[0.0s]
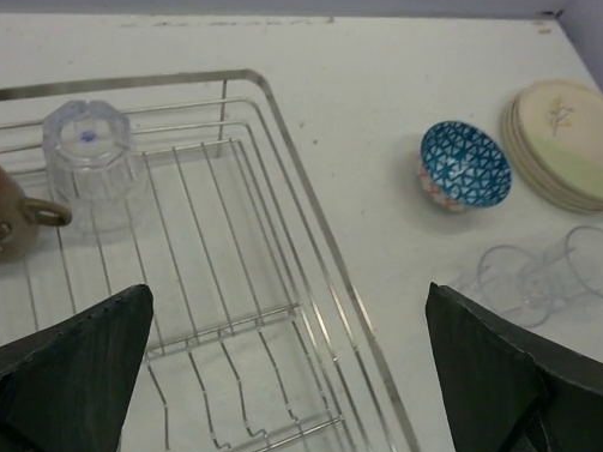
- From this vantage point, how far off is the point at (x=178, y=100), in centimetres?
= 54.2
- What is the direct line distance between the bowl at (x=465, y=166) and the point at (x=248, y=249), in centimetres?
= 29.4
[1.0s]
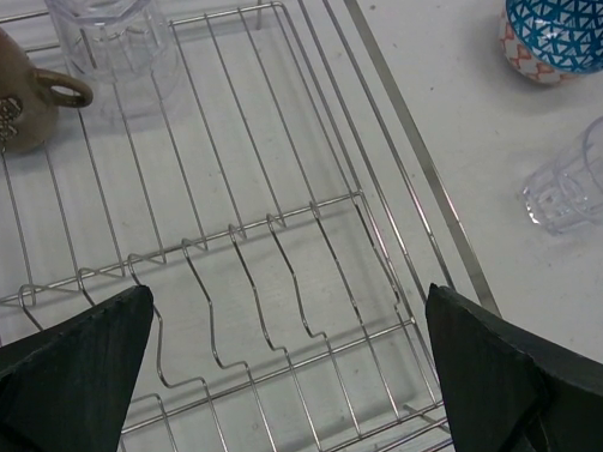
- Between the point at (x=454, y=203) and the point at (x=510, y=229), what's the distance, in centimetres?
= 5.6
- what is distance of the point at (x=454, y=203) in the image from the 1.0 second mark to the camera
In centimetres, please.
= 41.7
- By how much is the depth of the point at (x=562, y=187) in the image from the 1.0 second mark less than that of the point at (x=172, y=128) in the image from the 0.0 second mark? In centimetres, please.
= 8.8
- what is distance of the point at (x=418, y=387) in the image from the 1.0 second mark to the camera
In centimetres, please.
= 36.1
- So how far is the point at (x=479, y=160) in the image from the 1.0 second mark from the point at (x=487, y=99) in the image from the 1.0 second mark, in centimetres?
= 6.8
